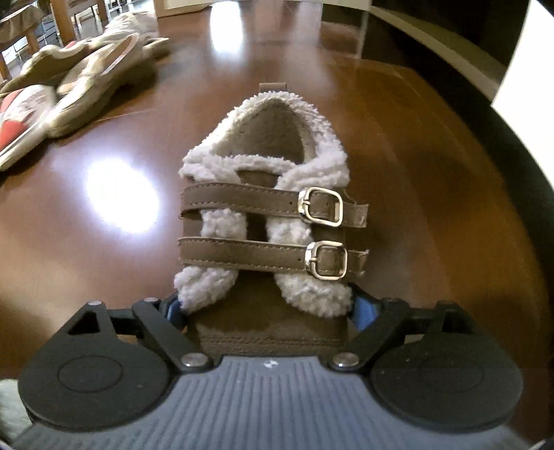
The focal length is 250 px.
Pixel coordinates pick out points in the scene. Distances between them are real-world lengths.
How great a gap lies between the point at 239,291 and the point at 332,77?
38.2cm

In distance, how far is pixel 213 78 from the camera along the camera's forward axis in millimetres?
350

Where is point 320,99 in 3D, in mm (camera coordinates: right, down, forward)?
(70, -167, 319)

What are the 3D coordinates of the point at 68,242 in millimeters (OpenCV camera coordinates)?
(-200, 20, 200)

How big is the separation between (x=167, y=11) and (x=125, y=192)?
108.9cm

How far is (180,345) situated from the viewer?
0.203 ft

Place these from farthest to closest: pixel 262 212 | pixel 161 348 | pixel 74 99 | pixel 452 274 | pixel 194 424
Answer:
pixel 74 99 > pixel 452 274 > pixel 262 212 > pixel 161 348 > pixel 194 424

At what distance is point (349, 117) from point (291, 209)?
254 millimetres

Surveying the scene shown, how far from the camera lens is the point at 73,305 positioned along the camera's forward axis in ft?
0.55

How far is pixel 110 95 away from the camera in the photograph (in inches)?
13.49

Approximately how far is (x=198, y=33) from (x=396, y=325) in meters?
0.73

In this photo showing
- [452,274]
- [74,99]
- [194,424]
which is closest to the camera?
[194,424]

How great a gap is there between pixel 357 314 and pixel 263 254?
4.9 centimetres

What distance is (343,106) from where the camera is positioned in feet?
1.02

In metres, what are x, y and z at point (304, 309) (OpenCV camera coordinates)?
(0.014, 0.035, 0.099)

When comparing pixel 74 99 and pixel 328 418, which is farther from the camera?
pixel 74 99

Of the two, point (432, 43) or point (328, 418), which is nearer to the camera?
point (328, 418)

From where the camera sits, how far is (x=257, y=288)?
0.10m

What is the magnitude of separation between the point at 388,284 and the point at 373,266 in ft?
0.07

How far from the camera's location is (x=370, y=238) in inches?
8.18

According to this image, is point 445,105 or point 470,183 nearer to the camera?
point 470,183

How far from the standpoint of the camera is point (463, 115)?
1.091ft

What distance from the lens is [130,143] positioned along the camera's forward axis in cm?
27.1
